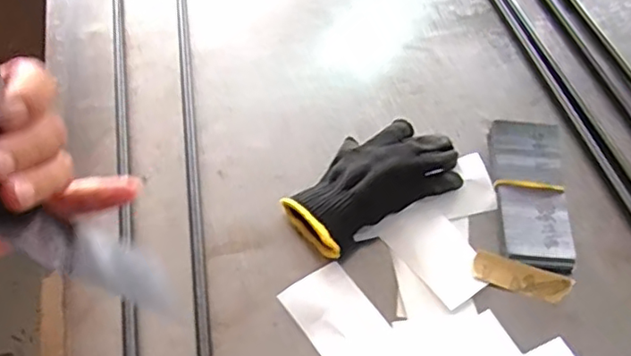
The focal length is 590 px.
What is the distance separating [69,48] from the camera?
0.726 meters

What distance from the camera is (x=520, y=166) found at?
0.620 metres

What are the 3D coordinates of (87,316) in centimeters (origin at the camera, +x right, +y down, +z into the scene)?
(-21.1, 12.7, 54.4)

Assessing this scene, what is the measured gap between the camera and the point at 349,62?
715mm

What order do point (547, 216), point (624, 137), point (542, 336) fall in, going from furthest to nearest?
point (624, 137) → point (547, 216) → point (542, 336)

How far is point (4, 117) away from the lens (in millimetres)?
244

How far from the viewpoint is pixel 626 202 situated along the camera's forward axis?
0.610 m

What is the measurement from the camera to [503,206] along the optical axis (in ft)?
1.968

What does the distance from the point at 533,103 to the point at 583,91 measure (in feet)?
0.216

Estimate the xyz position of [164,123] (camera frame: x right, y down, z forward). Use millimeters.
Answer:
(-171, -61, 665)

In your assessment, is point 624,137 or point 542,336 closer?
point 542,336

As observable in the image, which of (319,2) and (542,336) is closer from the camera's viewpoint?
(542,336)

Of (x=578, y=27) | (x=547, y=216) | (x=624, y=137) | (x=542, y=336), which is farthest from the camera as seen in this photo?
(x=578, y=27)

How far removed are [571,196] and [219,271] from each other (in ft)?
1.202

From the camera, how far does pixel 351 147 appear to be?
0.629m

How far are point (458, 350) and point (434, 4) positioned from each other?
1.534 feet

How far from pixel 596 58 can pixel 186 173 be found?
0.512 m

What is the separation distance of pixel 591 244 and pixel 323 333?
0.279 metres

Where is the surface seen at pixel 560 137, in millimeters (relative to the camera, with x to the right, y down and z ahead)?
(268, -44, 643)

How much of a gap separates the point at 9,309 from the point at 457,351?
46.22 inches

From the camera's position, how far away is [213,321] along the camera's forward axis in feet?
1.769

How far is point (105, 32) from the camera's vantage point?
736 millimetres
